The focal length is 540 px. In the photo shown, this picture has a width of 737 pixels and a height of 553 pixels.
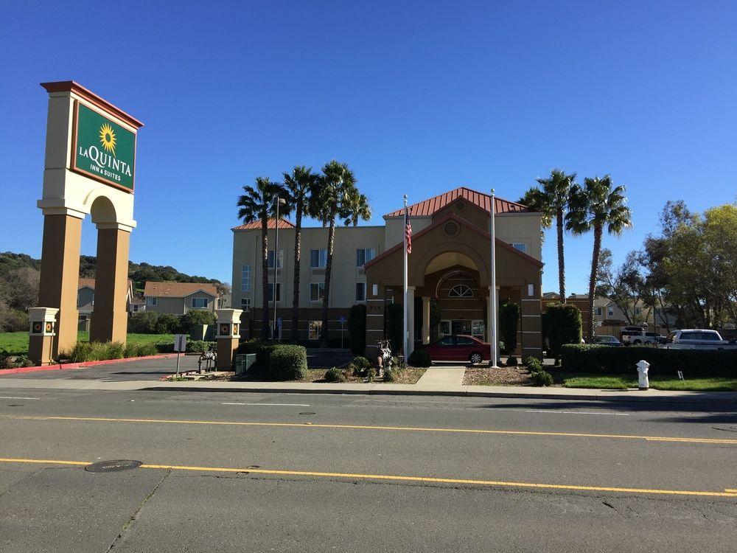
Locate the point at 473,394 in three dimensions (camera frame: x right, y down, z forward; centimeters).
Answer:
(306, 345, 1566)

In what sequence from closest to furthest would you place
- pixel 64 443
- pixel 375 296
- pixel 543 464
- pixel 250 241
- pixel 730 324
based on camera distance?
pixel 543 464 → pixel 64 443 → pixel 375 296 → pixel 250 241 → pixel 730 324

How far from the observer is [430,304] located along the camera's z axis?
3866 centimetres

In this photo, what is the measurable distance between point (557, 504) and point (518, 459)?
1839mm

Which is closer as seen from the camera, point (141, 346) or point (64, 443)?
point (64, 443)

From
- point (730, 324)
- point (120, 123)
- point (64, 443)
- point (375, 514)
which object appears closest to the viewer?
point (375, 514)

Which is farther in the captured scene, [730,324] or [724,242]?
[730,324]

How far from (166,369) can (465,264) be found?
56.4 feet

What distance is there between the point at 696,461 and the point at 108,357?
28.2 metres

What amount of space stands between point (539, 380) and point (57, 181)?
24.9 m

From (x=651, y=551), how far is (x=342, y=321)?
43585 mm

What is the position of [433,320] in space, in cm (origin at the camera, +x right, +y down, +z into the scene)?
(491, 330, 4044)

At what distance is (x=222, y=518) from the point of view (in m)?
5.07

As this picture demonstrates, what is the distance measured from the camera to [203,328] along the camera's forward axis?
3684cm

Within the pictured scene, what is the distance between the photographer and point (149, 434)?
29.8 ft

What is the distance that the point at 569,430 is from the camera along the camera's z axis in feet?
31.5

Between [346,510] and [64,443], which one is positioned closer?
[346,510]

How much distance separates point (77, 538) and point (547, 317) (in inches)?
914

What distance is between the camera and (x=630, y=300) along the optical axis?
6419cm

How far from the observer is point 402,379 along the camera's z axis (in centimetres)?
1909

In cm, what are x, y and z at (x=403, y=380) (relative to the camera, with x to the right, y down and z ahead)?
(122, 364, 1877)

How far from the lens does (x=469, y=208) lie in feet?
128

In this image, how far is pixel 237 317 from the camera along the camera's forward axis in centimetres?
2238
